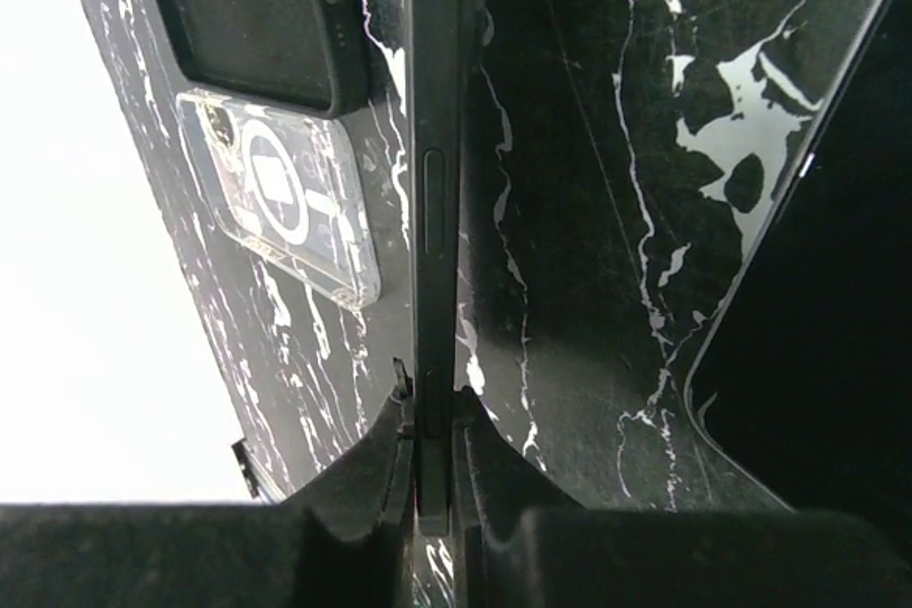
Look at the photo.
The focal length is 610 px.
How far do the fingertips need to slide left or right to match up with the glossy black slab near (833, 329)?
Roughly 6.2cm right for the glossy black slab near (833, 329).

How far apart are the jaw tips and the thin black slab near (435, 206)?
The fingertips are 6.2cm from the thin black slab near (435, 206).

